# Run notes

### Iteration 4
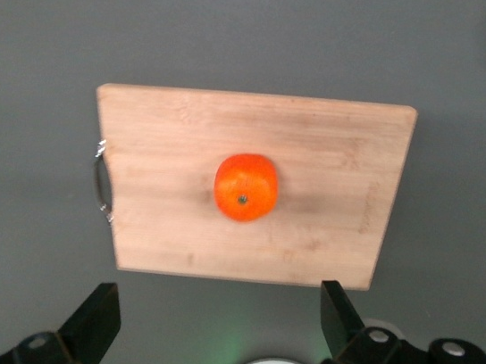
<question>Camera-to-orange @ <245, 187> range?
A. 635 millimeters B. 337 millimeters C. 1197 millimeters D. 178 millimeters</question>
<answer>B</answer>
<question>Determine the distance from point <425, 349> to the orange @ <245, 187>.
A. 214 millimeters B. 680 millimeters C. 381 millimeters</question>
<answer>C</answer>
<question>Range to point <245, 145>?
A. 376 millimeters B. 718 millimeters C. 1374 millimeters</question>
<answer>A</answer>
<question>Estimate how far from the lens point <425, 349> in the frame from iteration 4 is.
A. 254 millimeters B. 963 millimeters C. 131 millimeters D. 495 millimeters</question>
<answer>D</answer>

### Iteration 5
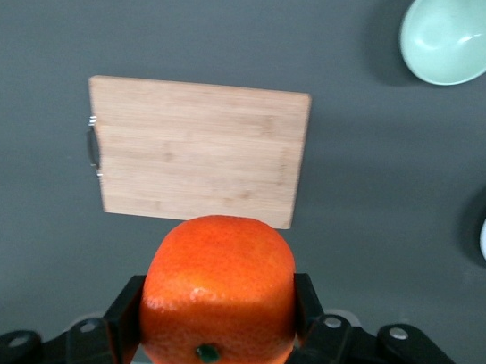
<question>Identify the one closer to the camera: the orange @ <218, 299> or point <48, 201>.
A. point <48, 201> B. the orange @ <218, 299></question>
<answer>B</answer>

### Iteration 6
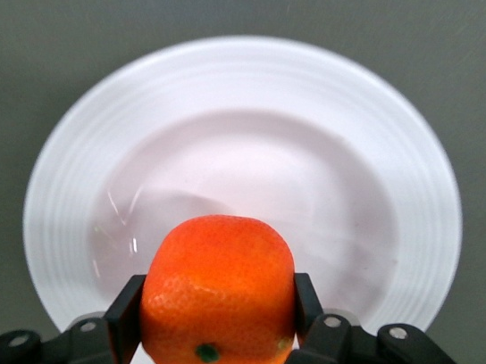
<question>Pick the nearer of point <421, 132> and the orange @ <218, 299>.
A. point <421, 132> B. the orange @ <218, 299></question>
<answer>B</answer>
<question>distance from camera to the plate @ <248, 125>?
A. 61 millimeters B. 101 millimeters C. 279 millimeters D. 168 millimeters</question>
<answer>D</answer>
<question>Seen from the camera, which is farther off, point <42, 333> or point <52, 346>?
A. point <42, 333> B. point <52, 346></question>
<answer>A</answer>
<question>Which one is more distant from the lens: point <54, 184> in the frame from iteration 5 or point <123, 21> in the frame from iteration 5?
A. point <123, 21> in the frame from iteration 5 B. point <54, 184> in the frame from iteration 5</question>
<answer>B</answer>
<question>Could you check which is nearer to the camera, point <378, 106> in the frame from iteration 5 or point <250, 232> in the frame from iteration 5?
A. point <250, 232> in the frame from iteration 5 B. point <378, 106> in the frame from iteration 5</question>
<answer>A</answer>
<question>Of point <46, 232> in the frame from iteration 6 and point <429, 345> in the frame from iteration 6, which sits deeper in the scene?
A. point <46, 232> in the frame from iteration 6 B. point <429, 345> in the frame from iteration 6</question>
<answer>A</answer>
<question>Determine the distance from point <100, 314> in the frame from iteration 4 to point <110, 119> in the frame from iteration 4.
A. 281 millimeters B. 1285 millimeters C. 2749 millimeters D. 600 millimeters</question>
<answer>A</answer>
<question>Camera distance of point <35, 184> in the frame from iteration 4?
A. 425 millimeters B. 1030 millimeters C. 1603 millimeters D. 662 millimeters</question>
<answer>A</answer>
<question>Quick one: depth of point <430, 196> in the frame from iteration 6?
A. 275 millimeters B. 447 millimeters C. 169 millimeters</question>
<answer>C</answer>
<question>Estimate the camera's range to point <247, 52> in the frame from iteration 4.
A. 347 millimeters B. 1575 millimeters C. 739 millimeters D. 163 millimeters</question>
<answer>A</answer>
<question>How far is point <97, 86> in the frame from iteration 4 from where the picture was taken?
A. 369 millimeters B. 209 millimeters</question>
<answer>A</answer>
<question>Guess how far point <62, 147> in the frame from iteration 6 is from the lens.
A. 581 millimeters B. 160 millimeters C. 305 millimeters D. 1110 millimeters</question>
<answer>B</answer>
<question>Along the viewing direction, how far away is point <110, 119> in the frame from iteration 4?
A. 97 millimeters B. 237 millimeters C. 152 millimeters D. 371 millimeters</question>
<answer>D</answer>
